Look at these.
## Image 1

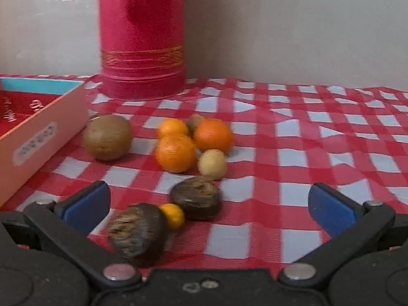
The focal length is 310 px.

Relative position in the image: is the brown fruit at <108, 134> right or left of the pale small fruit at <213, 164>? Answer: left
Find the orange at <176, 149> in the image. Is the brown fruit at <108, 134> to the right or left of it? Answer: left
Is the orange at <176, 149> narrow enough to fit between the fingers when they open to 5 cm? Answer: yes
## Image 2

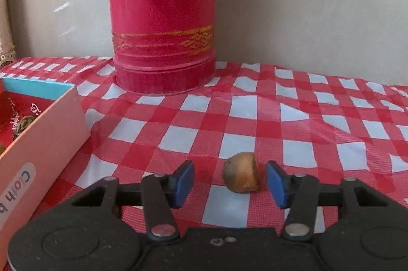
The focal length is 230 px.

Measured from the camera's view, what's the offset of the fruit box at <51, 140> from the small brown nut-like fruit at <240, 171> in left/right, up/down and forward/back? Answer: left 15.0 cm / up 1.7 cm / back 1.2 cm
